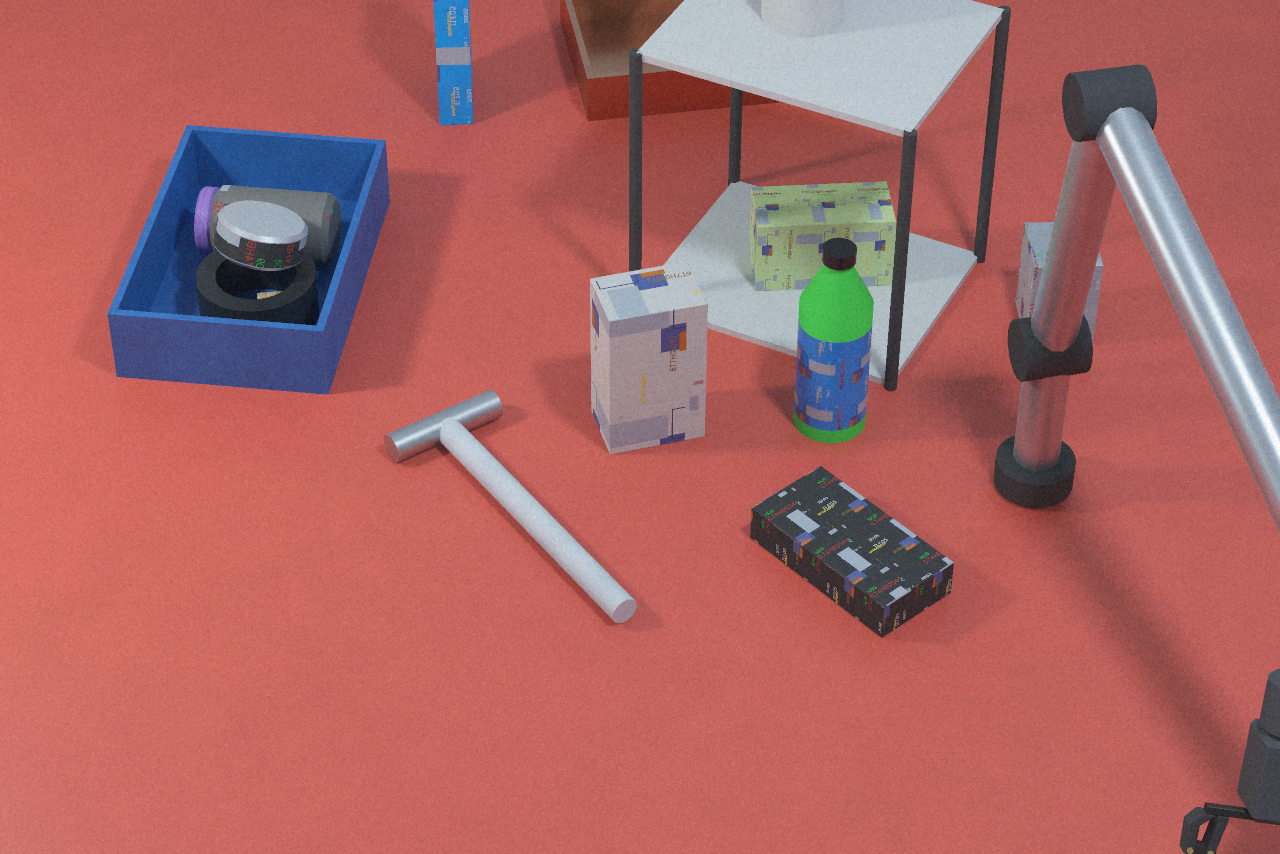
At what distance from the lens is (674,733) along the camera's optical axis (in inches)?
92.19

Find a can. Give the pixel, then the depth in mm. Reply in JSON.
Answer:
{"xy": [260, 235], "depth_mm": 2668}

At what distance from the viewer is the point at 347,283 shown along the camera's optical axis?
106.43 inches

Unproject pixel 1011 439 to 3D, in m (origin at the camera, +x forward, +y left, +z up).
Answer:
(2.562, -0.330, -0.011)

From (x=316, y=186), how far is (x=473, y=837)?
0.854 m

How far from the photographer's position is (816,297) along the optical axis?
8.277 feet

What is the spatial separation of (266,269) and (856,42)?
58.4 cm

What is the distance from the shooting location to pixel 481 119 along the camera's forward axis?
9.815 feet

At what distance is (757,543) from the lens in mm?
2511

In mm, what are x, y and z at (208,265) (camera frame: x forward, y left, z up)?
(2722, 407, 152)

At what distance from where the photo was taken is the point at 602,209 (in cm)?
287.5

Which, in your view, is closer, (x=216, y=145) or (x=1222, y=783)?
(x=1222, y=783)

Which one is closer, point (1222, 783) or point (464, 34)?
point (1222, 783)

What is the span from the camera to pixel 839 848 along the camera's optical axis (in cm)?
225.0

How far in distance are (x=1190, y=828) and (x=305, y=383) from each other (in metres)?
0.962

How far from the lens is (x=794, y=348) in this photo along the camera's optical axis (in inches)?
106.32

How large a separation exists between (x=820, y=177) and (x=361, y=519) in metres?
0.664

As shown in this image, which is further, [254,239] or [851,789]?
[254,239]

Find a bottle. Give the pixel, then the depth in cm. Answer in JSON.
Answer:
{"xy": [833, 348], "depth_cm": 253.8}
